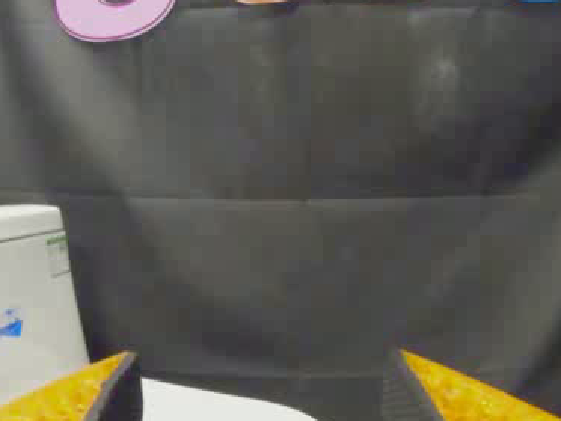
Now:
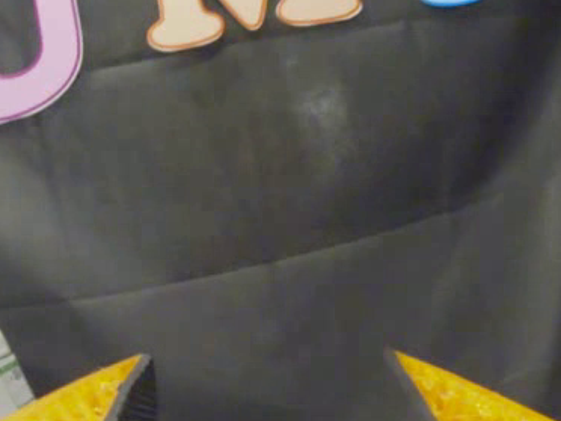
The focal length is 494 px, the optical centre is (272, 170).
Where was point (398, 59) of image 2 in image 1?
[462, 42]
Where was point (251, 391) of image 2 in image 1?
[252, 308]
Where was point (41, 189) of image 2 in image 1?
[123, 105]
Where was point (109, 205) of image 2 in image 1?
[176, 127]
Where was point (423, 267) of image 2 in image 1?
[437, 238]
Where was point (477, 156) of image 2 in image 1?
[521, 147]
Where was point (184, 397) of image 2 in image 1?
[202, 305]
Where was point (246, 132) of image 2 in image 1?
[306, 84]
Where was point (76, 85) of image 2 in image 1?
[167, 20]
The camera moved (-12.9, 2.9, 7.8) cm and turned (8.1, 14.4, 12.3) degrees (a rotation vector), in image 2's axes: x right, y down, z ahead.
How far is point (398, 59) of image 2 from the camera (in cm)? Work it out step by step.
Same point in image 1: (462, 42)
Lens distortion: too large to triangulate
Depth ≈ 75.5 cm
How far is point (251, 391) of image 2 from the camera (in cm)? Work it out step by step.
Same point in image 1: (252, 308)
Lens distortion: too large to triangulate
Depth ≈ 67.5 cm
